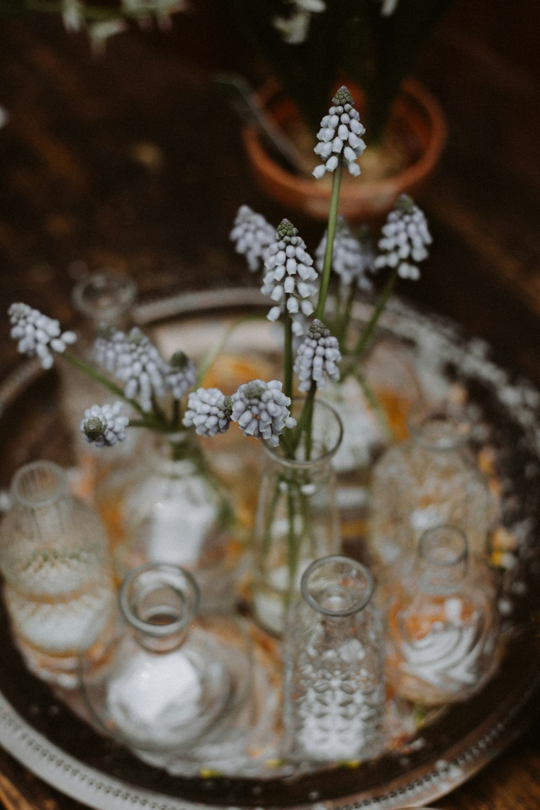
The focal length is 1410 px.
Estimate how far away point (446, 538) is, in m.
0.727
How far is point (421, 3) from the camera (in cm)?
80.1
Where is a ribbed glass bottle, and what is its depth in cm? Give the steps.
Pixel: (333, 665)
Edge pixels: (332, 761), (337, 557)
Size in the image = √((337 − 332)² + (761 − 557)²) = 204 px
Real size ≈ 10.2 cm
Distance from the camera = focal length × real size / size in the image = 1410 × 10.2 / 204 = 70.5 cm
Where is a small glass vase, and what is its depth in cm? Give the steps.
Pixel: (295, 515)
Edge pixels: (267, 628), (322, 402)
Size in the image = √((322 − 267)² + (628 − 402)²) = 233 px
Real size ≈ 12.1 cm
Distance from the camera = focal length × real size / size in the image = 1410 × 12.1 / 233 = 73.2 cm
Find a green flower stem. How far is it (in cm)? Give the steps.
Pixel: (329, 242)
Edge pixels: (319, 320), (339, 158)
Size in the image = √((339 − 319)² + (320 − 158)²) = 163 px
Real size ≈ 7.1 cm
Distance from the camera = focal length × real size / size in the image = 1410 × 7.1 / 163 = 61.4 cm
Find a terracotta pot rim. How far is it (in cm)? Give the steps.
Pixel: (365, 186)
Edge pixels: (258, 168), (444, 141)
Size in the image = √((444 − 258)² + (168 − 141)²) = 188 px
Real size ≈ 12.3 cm
Distance from the camera = focal length × real size / size in the image = 1410 × 12.3 / 188 = 92.2 cm
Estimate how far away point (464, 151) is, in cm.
108.2
